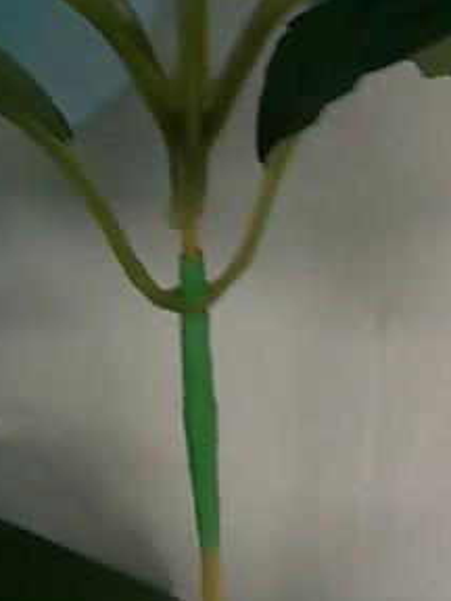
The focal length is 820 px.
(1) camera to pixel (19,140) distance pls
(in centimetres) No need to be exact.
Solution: roughly 14 cm
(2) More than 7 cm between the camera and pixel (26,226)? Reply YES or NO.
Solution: YES
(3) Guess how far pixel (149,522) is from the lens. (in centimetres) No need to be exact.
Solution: roughly 16 cm
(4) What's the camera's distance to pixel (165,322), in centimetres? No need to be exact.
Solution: roughly 15 cm
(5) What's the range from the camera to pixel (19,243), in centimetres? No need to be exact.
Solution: roughly 15 cm
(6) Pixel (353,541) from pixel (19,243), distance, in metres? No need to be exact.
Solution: roughly 0.08 m
